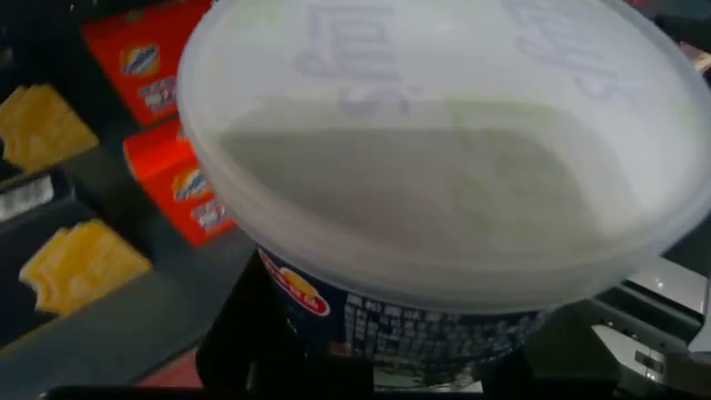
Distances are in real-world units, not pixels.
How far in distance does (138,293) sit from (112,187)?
11.4cm

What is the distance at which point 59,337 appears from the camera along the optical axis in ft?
0.85

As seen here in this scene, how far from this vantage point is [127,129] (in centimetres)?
37.3

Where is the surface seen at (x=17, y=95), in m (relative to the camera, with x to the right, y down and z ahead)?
(-0.278, -0.092, 0.299)

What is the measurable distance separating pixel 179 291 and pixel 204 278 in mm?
21

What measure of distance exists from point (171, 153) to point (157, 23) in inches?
6.72

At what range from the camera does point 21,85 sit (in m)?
0.30

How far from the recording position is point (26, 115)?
31.0 centimetres

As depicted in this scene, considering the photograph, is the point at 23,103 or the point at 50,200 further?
the point at 23,103

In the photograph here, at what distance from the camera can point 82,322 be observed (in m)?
0.27

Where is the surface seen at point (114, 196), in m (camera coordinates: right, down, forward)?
(-0.216, -0.009, 0.328)

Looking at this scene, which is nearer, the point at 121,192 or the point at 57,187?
the point at 57,187

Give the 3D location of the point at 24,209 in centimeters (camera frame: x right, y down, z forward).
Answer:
(-18.8, 0.2, 20.8)

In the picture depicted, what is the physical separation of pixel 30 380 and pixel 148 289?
0.09 meters

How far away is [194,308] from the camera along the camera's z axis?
0.28m

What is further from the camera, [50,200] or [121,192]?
[121,192]

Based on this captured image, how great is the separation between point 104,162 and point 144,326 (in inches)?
6.90

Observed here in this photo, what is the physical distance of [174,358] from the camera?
10.12 inches

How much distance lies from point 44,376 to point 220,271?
5.03 inches

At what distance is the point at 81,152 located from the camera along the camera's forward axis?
354 mm

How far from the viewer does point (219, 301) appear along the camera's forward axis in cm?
28.1
